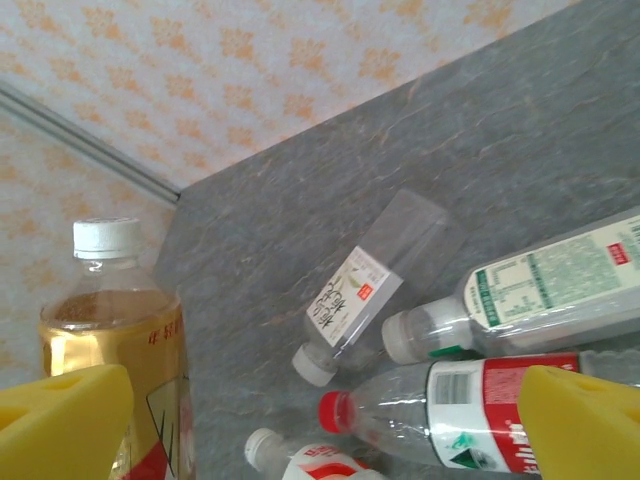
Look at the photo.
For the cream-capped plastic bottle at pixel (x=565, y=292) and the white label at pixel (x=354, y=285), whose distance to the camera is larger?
the white label
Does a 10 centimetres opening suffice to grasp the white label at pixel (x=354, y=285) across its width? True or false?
true
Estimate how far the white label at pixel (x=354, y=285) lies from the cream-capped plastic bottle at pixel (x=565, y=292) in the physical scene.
16.5 centimetres
